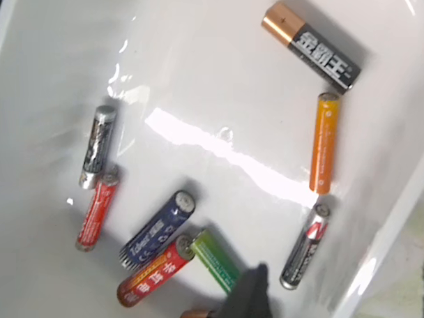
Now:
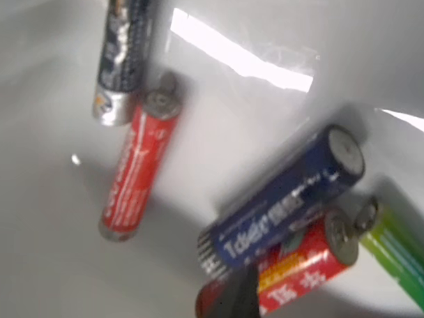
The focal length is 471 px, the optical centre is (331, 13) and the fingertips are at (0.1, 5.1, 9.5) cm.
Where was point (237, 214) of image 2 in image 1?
[137, 235]
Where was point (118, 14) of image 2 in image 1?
[94, 139]
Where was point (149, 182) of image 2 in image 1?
[101, 218]
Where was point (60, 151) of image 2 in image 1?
[62, 200]
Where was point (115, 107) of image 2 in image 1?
[89, 180]
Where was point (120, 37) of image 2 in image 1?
[94, 148]
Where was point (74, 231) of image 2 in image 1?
[62, 244]
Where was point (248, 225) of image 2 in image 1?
[141, 239]
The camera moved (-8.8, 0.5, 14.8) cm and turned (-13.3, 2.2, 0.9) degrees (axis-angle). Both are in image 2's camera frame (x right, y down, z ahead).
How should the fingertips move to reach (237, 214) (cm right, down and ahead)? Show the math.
Match in image 1: (137, 235)
Lens distortion: small
Without the rotation = (137, 235) rotated by (13.3, -2.2, -0.9) degrees = (134, 118)
Disparity in x = 134 - 237 = -103 px
Pixels from centre = 134 - 331 = -197 px
Depth = (focal length × move right - pixels from centre × move ahead) / disparity = (471 × (-8.8) - (-197) × 14.8) / (-103) = (-4144.8 - (-2915.6)) / (-103) = -1229.2 / (-103) = 11.9 cm
Right of the camera ≈ -2.4 cm
Down from the camera ≈ 4.7 cm
Offset = (right, down, depth) - fingertips = (-2.4, 4.7, 11.9) - (0.1, 5.1, 9.5) = (-2.5, -0.4, 2.4) cm
Between the fingers? no
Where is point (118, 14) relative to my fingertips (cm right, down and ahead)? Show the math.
Match in image 1: (94, 139)
Lens distortion: small, but non-square pixels can throw off triangulation
Depth ≈ 10.3 cm
Right of the camera = (x - centre x) × depth / focal length = (118 - 331) × 10.3 / 471 = -4.7 cm
Down from the camera = (y - centre y) × depth / focal length = (14 - 13) × 10.3 / 471 = 0.0 cm
Offset = (right, down, depth) - fingertips = (-4.7, 0.0, 10.3) - (0.1, 5.1, 9.5) = (-4.8, -5.1, 0.8) cm
Between the fingers? no
